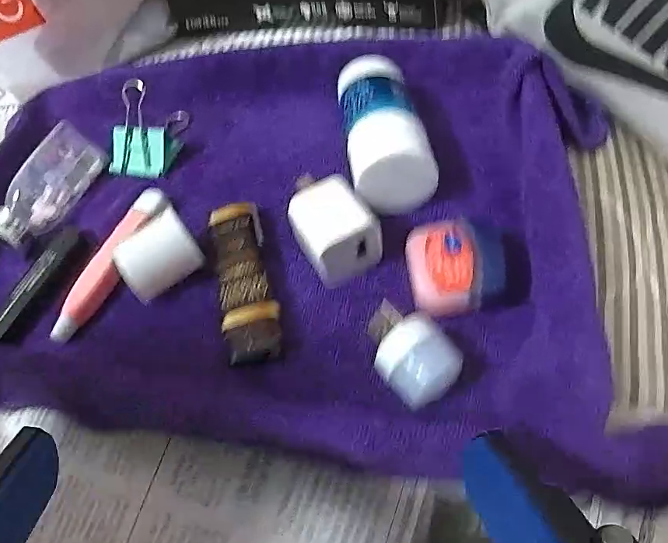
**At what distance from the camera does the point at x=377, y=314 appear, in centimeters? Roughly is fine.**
17cm

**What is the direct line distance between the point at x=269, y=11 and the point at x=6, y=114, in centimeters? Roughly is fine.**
28cm

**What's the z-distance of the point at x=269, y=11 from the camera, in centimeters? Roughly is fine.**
32cm

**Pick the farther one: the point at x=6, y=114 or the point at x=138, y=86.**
the point at x=6, y=114

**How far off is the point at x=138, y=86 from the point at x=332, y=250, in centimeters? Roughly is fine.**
16cm

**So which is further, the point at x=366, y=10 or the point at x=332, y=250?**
the point at x=366, y=10

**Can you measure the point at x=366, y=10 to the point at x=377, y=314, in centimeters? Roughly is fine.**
24cm

